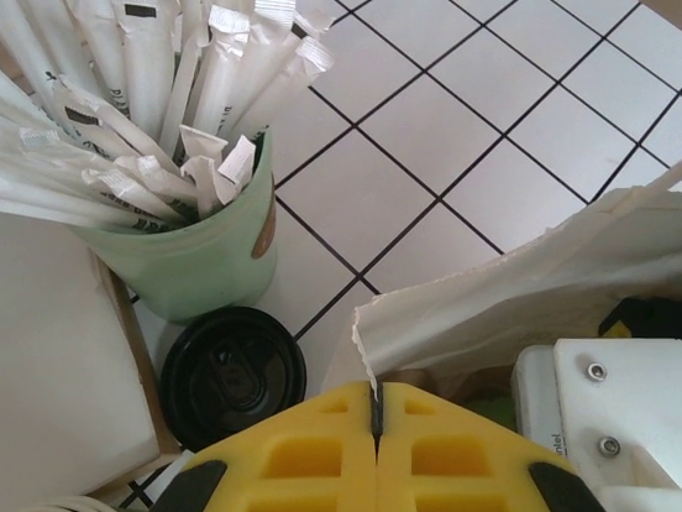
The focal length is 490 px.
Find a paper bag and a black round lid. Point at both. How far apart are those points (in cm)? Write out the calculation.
Paper bag: pixel (646, 240), depth ≈ 15.0 cm
Black round lid: pixel (234, 369), depth ≈ 31.5 cm
Offset in the image plane ≈ 19.4 cm
Depth offset = 31.5 - 15.0 = 16.5 cm
Distance = √(offset in the image plane² + depth offset²) = √(19.4² + 16.5²) = 25.5 cm
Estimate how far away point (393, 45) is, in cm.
48.5
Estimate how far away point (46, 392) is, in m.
0.272
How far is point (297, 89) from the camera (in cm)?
20.3
